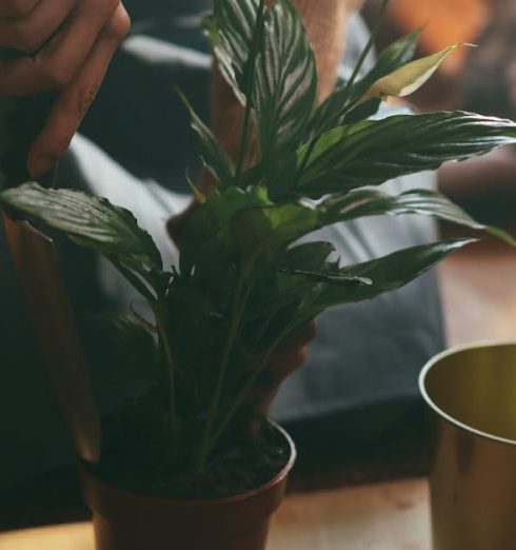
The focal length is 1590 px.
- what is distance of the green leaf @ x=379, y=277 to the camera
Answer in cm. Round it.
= 94
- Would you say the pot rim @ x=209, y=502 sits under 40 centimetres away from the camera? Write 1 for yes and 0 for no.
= 0
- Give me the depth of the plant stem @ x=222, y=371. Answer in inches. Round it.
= 37
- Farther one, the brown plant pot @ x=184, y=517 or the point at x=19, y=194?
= brown plant pot @ x=184, y=517
